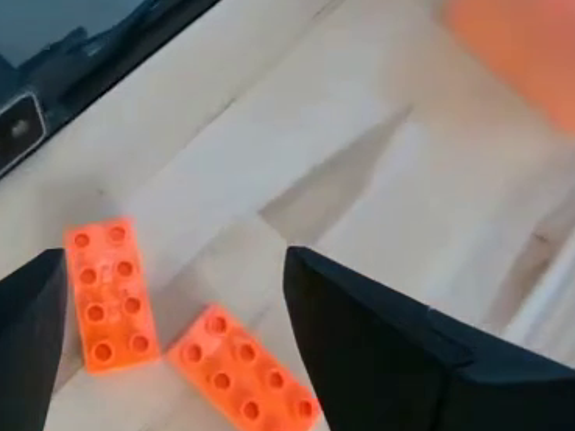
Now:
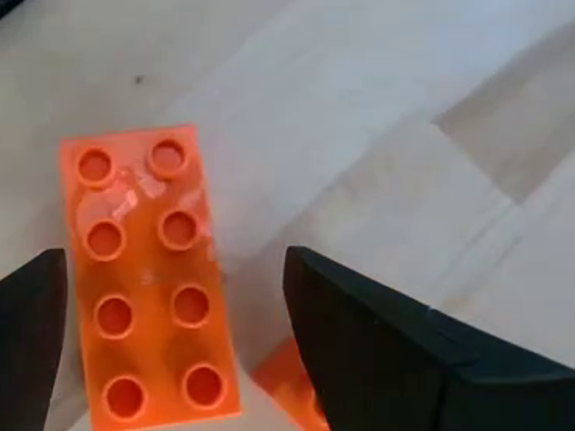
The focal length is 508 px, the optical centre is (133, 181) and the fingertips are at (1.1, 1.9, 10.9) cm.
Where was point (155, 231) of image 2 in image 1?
[113, 272]
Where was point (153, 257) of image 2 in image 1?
[112, 285]
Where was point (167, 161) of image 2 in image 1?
[117, 237]
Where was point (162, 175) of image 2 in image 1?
[114, 243]
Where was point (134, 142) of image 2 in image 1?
[100, 228]
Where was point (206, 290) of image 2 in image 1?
[139, 298]
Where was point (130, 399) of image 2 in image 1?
[105, 352]
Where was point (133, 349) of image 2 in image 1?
[105, 329]
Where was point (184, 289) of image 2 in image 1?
[128, 298]
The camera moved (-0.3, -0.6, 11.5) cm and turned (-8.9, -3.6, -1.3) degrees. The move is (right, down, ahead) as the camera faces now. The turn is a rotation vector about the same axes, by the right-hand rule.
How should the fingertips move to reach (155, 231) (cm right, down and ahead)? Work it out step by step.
In image 1: (113, 272)
Lens distortion: small
Corrected for the turn = (113, 272) rotated by (8.9, 3.6, 1.3) degrees = (144, 192)
Disparity in y = 192 - 231 = -39 px
Pixels from centre = 192 - 181 = 11 px
Depth = (focal length * move down - pixels from centre * move ahead) / disparity = (508 * (-0.6) - 11 * 11.5) / (-39) = (-304.8 - 126.5) / (-39) = -431.3 / (-39) = 11.1 cm
Right of the camera = (x - centre x) * depth / focal length = (155 - 133) * 11.1 / 508 = 0.5 cm
Down from the camera = (y - centre y) * depth / focal length = (231 - 181) * 11.1 / 508 = 1.1 cm
From the fingertips = (right, down, depth) - fingertips = (0.5, 1.1, 11.1) - (1.1, 1.9, 10.9) = (-0.6, -0.8, 0.2) cm
If I closed now, would that point be between the fingertips? yes
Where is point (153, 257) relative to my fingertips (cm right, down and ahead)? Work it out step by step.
In image 1: (112, 285)
Lens distortion: small
Corrected for the turn = (112, 285) rotated by (8.9, 3.6, 1.3) degrees = (143, 204)
Disparity in y = 204 - 257 = -53 px
Pixels from centre = 204 - 181 = 23 px
Depth = (focal length * move down - pixels from centre * move ahead) / disparity = (508 * (-0.6) - 23 * 11.5) / (-53) = (-304.8 - 264.5) / (-53) = -569.3 / (-53) = 10.7 cm
Right of the camera = (x - centre x) * depth / focal length = (153 - 133) * 10.7 / 508 = 0.4 cm
Down from the camera = (y - centre y) * depth / focal length = (257 - 181) * 10.7 / 508 = 1.6 cm
From the fingertips = (right, down, depth) - fingertips = (0.4, 1.6, 10.7) - (1.1, 1.9, 10.9) = (-0.7, -0.3, -0.2) cm
If I closed now, would that point be between the fingertips? yes
